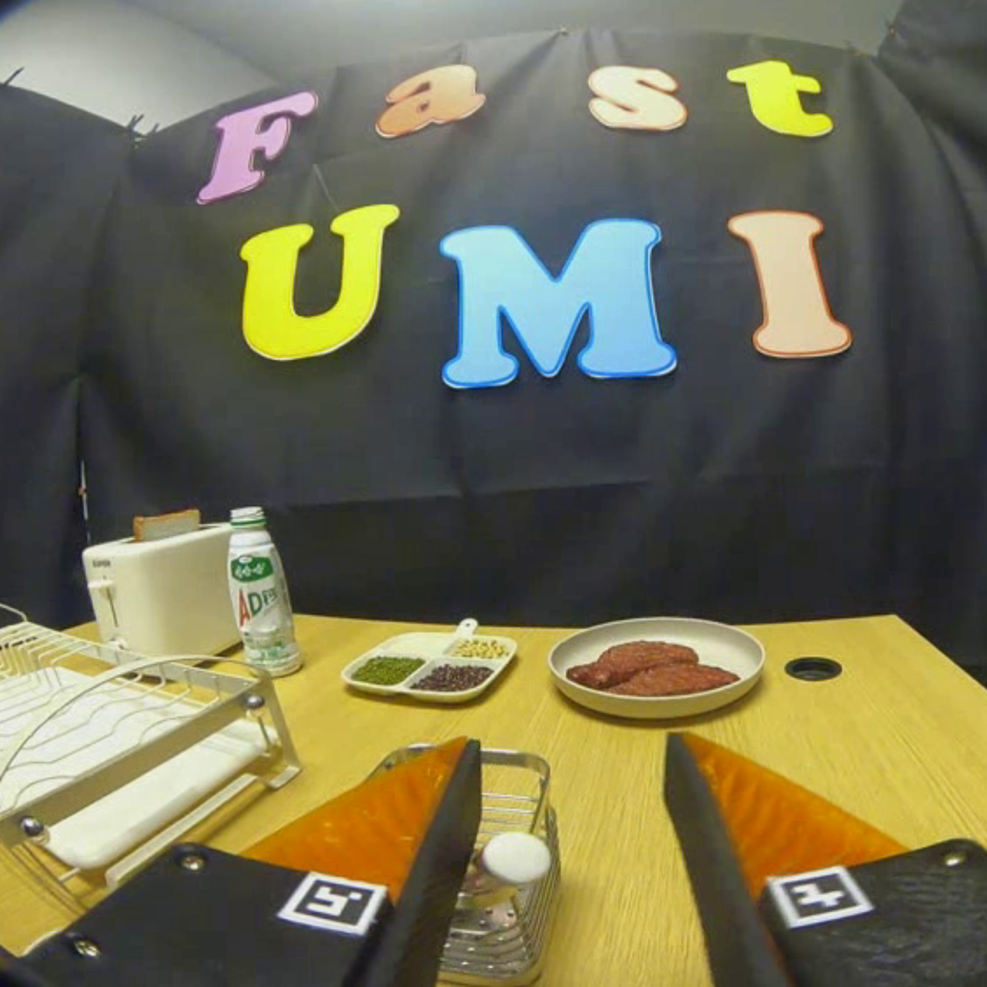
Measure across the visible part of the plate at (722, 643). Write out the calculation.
Physical size ≈ 20.0 cm
Edge pixels: (549, 668), (760, 668)
Size in pixels = 760 − 549 = 211 px
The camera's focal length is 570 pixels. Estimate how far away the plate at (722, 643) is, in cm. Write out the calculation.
Depth = focal length × physical size / size in pixels = 570 × 20.0 / 211 = 54.0 cm
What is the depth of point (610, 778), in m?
0.350
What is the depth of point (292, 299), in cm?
78.8
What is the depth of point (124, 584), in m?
0.443
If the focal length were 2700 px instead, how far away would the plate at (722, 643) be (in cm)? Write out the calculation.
Depth = focal length × physical size / size in pixels = 2700 × 20.0 / 211 = 255.9 cm
